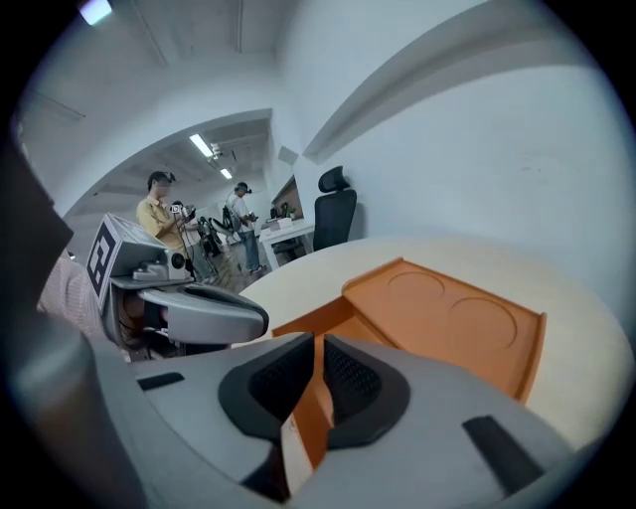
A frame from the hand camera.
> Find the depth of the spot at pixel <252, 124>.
223.2 centimeters
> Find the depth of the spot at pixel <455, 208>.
47.0 centimeters
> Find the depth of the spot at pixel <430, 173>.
51.3 centimeters
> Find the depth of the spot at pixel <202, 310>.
7.8 centimeters
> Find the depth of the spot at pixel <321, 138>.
104.3 centimeters
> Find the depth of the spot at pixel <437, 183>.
50.3 centimeters
